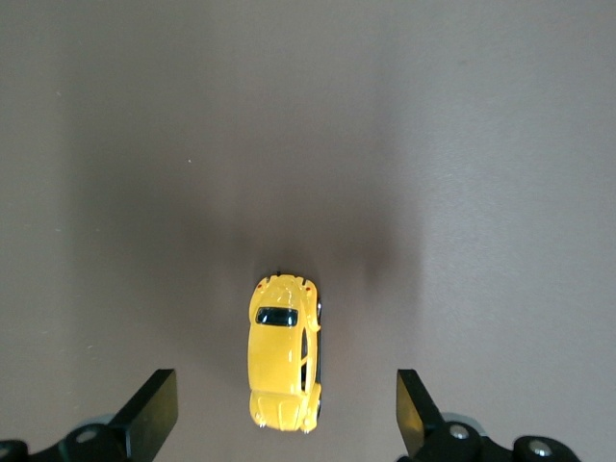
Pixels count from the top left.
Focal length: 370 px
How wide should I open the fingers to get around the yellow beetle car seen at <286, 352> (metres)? 0.045 metres.
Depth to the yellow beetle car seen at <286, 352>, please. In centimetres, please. 20.8 centimetres.
